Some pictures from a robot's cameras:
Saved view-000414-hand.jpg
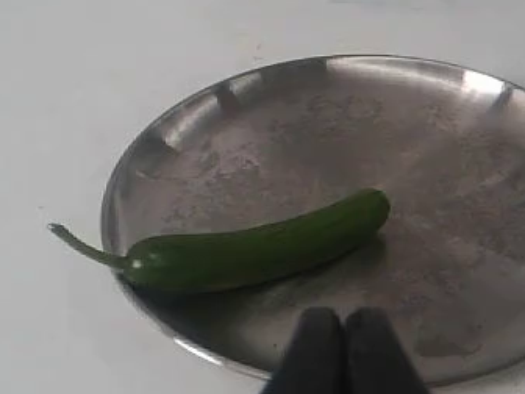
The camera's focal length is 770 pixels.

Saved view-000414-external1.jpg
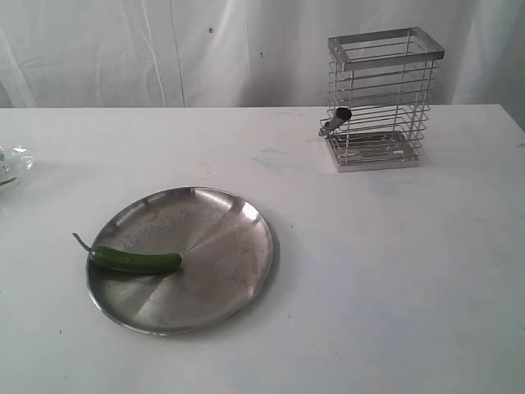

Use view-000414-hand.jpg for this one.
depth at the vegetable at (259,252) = 342 mm.
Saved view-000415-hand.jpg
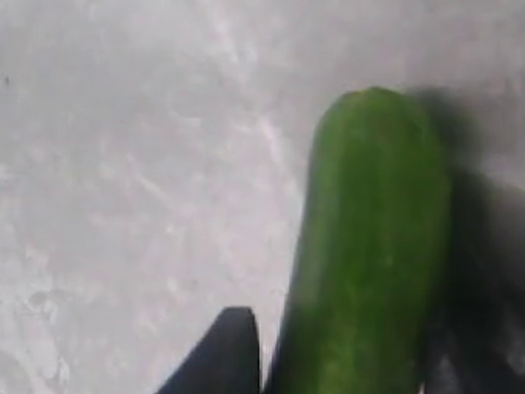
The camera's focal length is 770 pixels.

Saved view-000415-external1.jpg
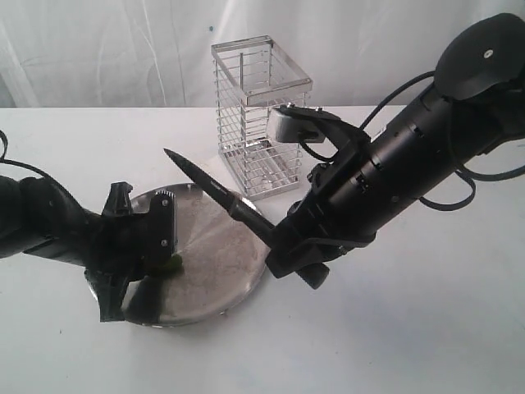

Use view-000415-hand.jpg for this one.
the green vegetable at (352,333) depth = 103 mm.
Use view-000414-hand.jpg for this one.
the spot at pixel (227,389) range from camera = 309 mm.
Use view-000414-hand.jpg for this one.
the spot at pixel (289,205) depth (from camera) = 396 mm.
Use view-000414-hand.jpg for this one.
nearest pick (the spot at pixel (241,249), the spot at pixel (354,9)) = The spot at pixel (241,249).
